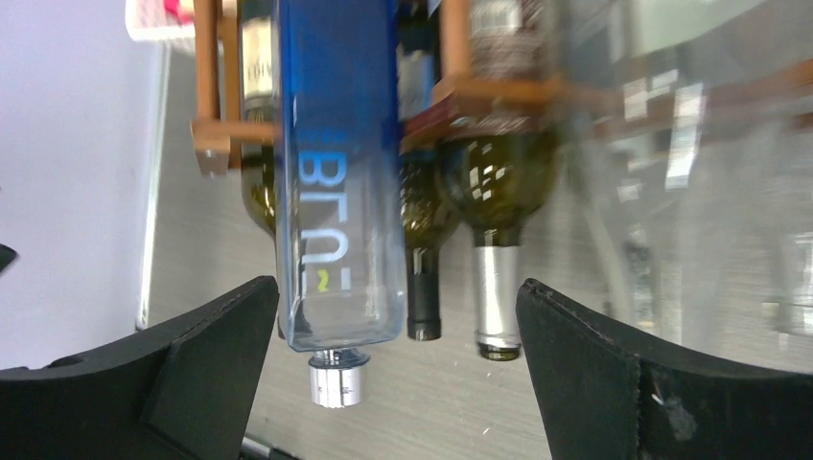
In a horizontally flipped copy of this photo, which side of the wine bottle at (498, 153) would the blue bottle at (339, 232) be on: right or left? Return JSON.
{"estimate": "right"}
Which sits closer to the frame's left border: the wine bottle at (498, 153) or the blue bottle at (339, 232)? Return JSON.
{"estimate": "the blue bottle"}
